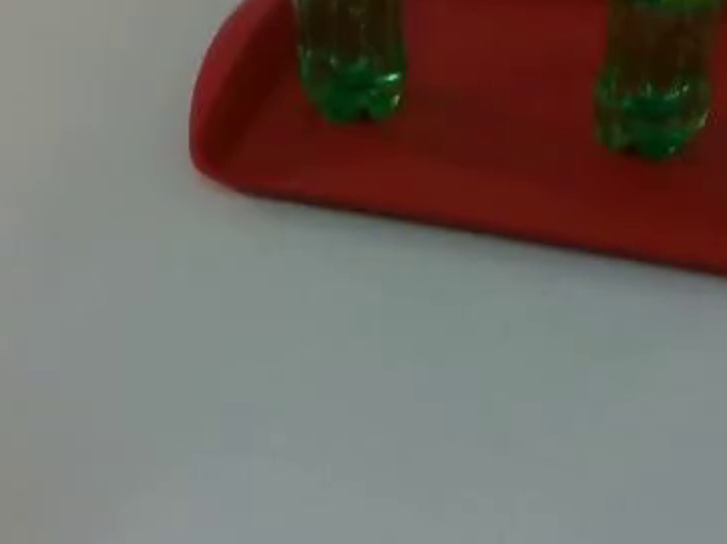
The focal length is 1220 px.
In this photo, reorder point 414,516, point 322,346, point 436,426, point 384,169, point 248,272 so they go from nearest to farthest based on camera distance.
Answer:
point 414,516, point 436,426, point 322,346, point 248,272, point 384,169

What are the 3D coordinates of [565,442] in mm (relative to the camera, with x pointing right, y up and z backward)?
(88, -75, -529)

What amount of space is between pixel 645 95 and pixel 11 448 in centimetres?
36.9

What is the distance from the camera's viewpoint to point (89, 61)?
0.785 meters

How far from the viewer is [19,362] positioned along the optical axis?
0.583 metres

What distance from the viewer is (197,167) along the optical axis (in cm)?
67.7

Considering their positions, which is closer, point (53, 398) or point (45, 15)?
point (53, 398)

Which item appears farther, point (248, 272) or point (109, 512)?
point (248, 272)

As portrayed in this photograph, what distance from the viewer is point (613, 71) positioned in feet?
2.180

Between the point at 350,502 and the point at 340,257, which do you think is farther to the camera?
the point at 340,257

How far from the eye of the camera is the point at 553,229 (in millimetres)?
625

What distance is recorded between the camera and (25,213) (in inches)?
26.37

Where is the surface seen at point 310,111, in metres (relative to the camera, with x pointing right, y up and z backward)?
(-0.031, 0.093, -0.724)

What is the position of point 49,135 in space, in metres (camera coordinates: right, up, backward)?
(-0.182, 0.079, -0.725)

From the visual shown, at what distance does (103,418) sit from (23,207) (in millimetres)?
172

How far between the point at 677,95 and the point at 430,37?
18.5 centimetres

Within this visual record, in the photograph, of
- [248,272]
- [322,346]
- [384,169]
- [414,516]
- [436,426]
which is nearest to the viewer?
[414,516]

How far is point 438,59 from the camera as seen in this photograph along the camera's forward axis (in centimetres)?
76.2

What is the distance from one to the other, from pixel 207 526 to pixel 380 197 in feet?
0.728

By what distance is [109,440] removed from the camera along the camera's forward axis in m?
0.543

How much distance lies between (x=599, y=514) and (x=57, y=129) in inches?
15.90

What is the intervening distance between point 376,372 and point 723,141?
255mm

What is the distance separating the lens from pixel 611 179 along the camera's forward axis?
66.3cm
